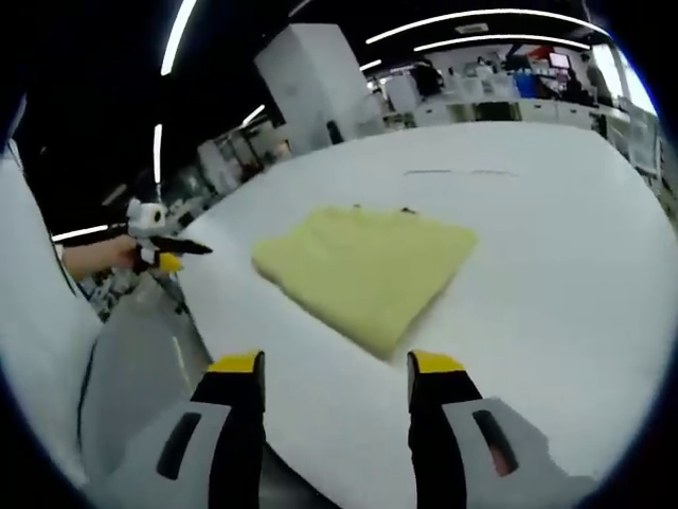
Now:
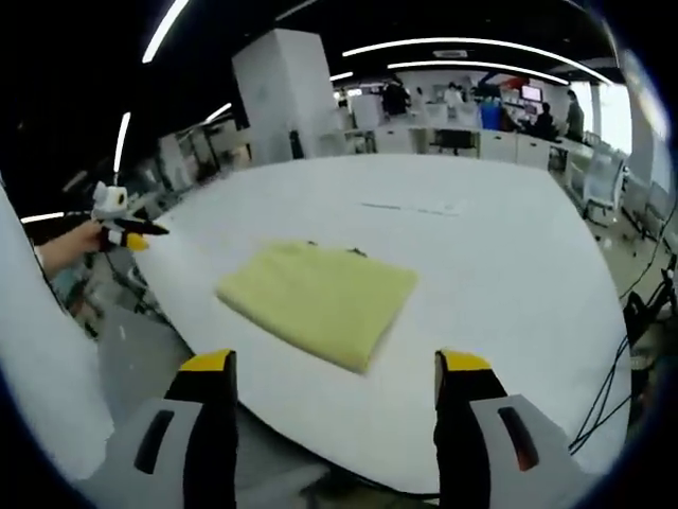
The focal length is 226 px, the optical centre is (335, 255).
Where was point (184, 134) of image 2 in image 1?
[223, 139]
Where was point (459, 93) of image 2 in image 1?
[490, 68]
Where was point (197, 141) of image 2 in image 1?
[237, 145]
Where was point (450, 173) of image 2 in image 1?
[499, 134]
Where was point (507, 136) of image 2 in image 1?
[547, 104]
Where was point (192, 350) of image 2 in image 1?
[207, 345]
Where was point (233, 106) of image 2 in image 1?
[266, 107]
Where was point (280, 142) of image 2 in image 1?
[320, 136]
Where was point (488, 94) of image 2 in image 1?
[519, 67]
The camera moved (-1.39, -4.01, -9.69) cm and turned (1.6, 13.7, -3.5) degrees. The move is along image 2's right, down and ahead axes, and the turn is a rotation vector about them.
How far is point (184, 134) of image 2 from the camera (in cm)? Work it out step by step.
In image 1: (223, 139)
Lens distortion: too large to triangulate
Estimated depth ≈ 465.5 cm
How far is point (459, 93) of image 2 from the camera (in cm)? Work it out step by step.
In image 1: (490, 68)
Lens distortion: too large to triangulate
Estimated depth ≈ 388.0 cm
